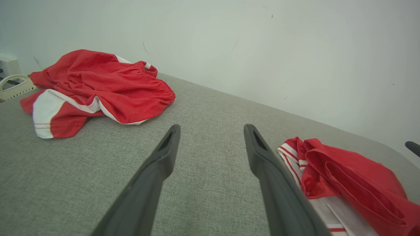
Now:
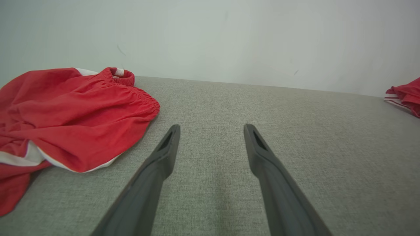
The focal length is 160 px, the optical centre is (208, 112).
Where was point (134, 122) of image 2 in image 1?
[159, 102]
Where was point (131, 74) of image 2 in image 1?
[155, 70]
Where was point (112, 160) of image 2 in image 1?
[142, 121]
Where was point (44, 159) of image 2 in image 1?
[99, 110]
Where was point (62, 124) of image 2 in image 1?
[112, 91]
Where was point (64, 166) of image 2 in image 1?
[113, 117]
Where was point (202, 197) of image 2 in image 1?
[195, 155]
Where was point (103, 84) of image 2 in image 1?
[138, 72]
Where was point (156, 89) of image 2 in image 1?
[171, 85]
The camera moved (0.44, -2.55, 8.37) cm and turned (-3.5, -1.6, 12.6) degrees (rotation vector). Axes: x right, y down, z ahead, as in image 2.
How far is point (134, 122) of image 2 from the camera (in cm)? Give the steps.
Same point in image 1: (159, 102)
Lens distortion: small
With the camera's turn undone = (159, 102) rotated by (3.5, 1.6, -12.6) degrees = (162, 103)
Disparity in x = 162 - 134 = 28 px
Pixels from centre = 162 - 208 = -46 px
Depth = (focal length * move right - pixels from centre * move ahead) / disparity = (160 * 0.44 - (-46) * 8.37) / 28 = (70.4 - (-385.02)) / 28 = 455.42 / 28 = 16.3 cm
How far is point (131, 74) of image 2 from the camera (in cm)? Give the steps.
Same point in image 1: (155, 70)
Lens distortion: small
With the camera's turn undone = (155, 70) rotated by (3.5, 1.6, -12.6) degrees = (150, 72)
Disparity in x = 150 - 131 = 19 px
Pixels from centre = 150 - 208 = -58 px
Depth = (focal length * move right - pixels from centre * move ahead) / disparity = (160 * 0.44 - (-58) * 8.37) / 19 = (70.4 - (-485.46)) / 19 = 555.86 / 19 = 29.3 cm
